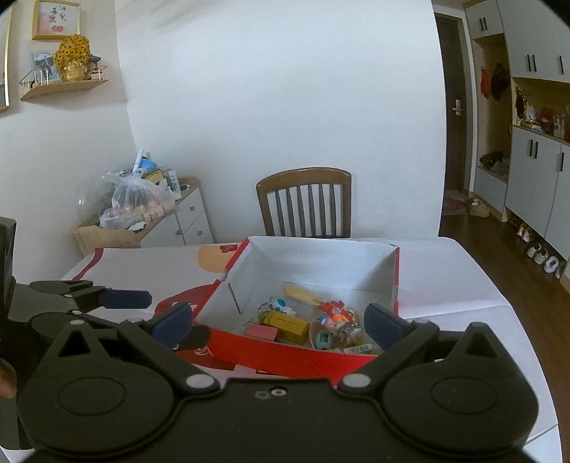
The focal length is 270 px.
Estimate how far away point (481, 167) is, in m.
2.193
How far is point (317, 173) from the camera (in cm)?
120.1
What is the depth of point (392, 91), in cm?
98.4
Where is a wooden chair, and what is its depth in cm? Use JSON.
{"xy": [306, 203], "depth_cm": 132.0}
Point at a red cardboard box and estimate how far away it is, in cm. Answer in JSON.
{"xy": [303, 363], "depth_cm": 30.8}
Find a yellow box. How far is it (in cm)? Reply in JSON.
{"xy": [289, 322], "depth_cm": 40.9}
